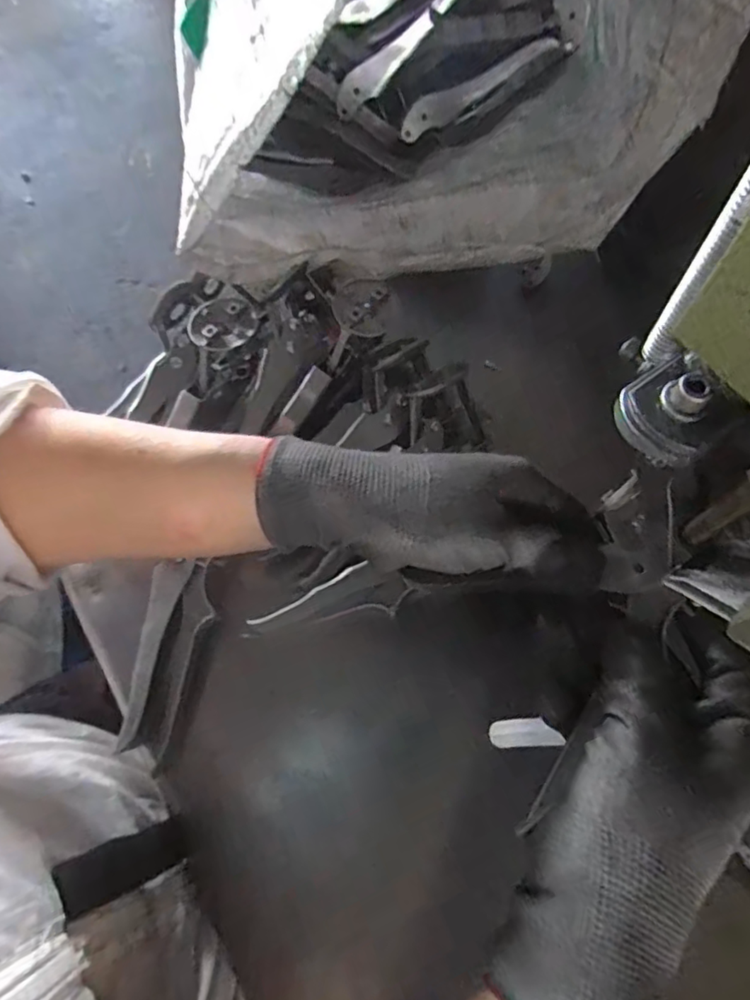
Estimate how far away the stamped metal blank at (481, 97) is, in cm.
43.8
